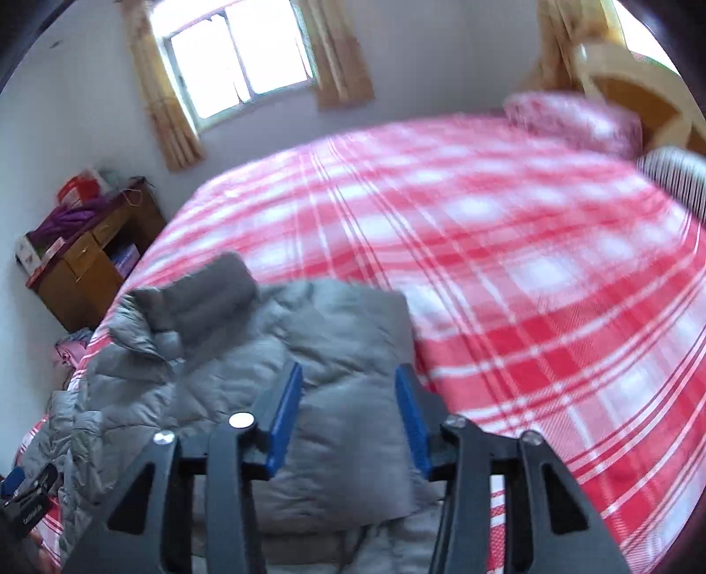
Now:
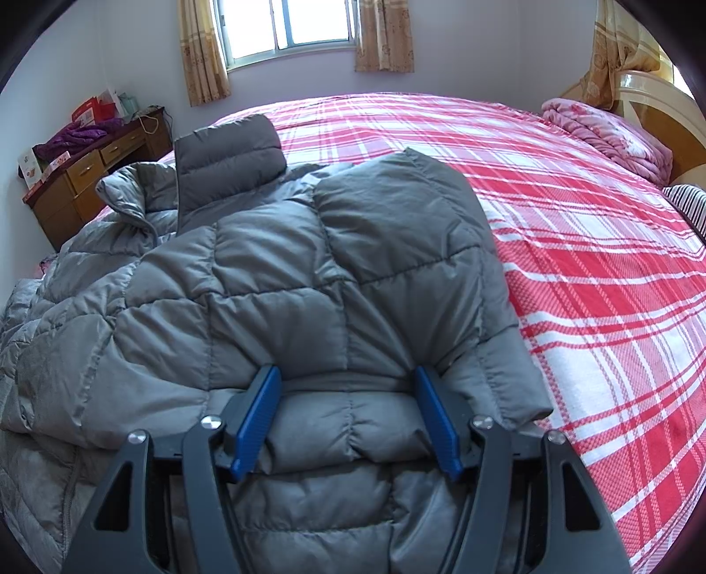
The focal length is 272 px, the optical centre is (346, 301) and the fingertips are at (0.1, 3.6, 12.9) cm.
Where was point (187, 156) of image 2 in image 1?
[174, 304]
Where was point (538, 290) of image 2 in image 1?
[466, 386]
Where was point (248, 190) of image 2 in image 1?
[229, 318]
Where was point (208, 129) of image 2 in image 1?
[187, 278]
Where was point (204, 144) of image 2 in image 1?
[186, 293]
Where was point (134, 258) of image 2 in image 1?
[157, 386]
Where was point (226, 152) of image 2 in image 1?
[205, 295]
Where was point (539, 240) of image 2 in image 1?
[479, 324]
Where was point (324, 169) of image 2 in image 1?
[286, 295]
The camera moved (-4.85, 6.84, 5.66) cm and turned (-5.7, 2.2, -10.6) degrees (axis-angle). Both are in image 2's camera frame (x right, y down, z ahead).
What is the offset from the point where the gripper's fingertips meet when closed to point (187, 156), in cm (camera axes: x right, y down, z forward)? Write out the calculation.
In image 1: (174, 304)
Lens distortion: too large to triangulate
Estimated depth ≈ 17.8 cm
Right of the camera ≈ -13.5 cm
Down from the camera ≈ -12.4 cm
Offset = (right, down, depth) - fingertips = (-13.5, -12.4, 17.8) - (0.1, 3.6, 12.9) = (-13.6, -16.0, 4.9) cm
Is that point where the fingertips would close? no
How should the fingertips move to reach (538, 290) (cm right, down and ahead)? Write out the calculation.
In image 1: (466, 386)
Lens distortion: too large to triangulate
Estimated depth ≈ 14.1 cm
Right of the camera ≈ 12.2 cm
Down from the camera ≈ -0.7 cm
Offset = (right, down, depth) - fingertips = (12.2, -0.7, 14.1) - (0.1, 3.6, 12.9) = (12.1, -4.3, 1.2) cm
Is that point where the fingertips would close? no
